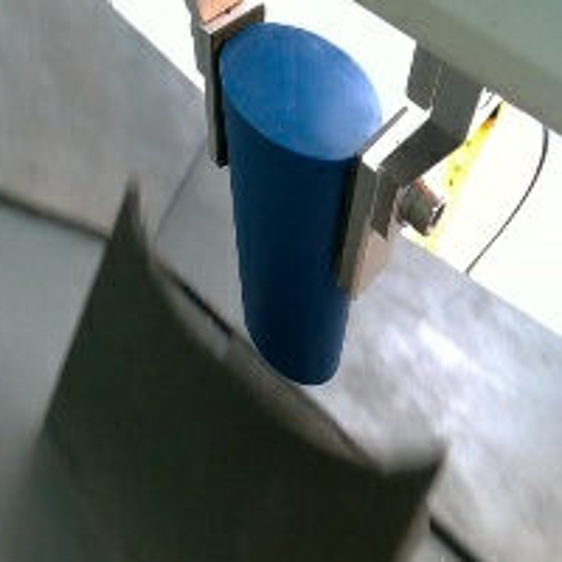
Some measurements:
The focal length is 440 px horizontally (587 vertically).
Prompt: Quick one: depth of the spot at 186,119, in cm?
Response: 54.7 cm

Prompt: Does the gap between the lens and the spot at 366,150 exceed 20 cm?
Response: no

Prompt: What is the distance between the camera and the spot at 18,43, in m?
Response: 0.351 m

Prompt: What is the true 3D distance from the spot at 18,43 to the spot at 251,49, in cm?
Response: 32.0 cm

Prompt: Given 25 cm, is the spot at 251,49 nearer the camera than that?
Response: yes

